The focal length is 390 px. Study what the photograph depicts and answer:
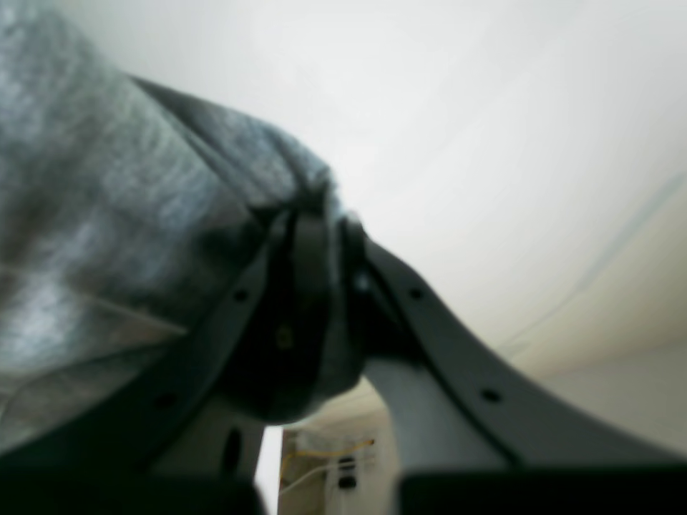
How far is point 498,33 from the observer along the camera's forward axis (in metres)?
0.495

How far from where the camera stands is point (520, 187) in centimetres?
67.7

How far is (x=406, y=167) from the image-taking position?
609 mm

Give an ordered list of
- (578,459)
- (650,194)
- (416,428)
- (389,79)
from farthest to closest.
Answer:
(650,194)
(389,79)
(416,428)
(578,459)

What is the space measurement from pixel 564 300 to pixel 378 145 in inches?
26.60

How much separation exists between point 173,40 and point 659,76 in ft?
2.154

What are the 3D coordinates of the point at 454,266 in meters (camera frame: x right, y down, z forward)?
(0.224, 0.018, 0.808)

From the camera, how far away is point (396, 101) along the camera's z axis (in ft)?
1.734

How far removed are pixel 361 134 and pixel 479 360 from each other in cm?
52.3

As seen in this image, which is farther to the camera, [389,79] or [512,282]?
[512,282]

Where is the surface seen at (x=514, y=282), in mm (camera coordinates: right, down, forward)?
(376, 54, 880)

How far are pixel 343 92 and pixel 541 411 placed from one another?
1.668ft

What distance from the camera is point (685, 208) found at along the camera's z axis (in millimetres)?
781

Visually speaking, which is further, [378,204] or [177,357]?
[378,204]

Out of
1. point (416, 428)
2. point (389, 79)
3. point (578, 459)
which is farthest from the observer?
point (389, 79)

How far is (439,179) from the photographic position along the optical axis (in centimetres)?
63.6

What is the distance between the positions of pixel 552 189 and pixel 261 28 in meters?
0.539

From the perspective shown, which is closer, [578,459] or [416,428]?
[578,459]

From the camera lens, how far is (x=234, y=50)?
17.74 inches

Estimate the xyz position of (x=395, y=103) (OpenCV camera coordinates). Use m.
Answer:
(0.069, -0.207, 0.530)

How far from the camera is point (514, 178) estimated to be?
0.661 metres

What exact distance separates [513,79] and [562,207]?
0.296 metres

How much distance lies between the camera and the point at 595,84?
0.563 meters
